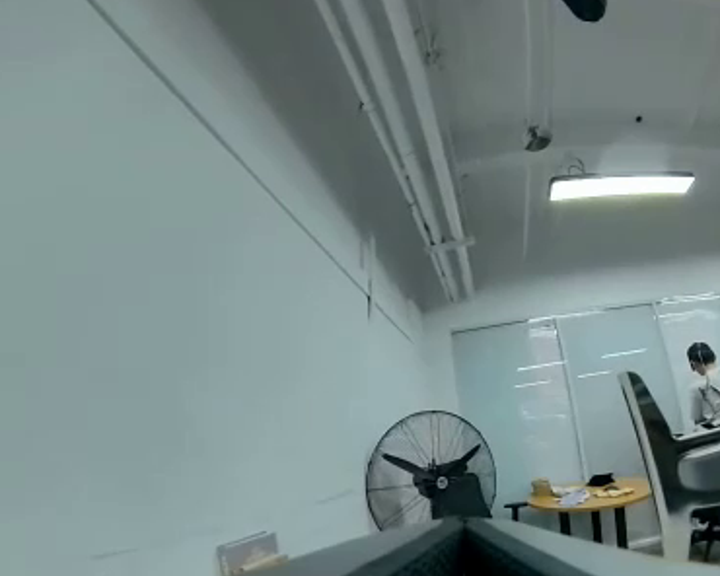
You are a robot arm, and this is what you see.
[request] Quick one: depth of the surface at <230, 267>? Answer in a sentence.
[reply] Along the camera's viewing axis, the surface at <230, 267> is 0.91 m out.
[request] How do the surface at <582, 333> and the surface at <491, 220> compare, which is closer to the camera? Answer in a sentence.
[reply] Of the surface at <582, 333> and the surface at <491, 220>, nearest the camera position is the surface at <582, 333>.
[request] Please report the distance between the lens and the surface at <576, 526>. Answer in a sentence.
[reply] The estimated depth of the surface at <576, 526> from the camera is 1.41 m.
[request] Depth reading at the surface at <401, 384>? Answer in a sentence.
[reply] In camera coordinates, the surface at <401, 384> has a depth of 2.01 m.
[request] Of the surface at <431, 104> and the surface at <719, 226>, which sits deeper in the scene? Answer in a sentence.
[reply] Comparing the surface at <719, 226> and the surface at <431, 104>, the more distant object is the surface at <719, 226>.
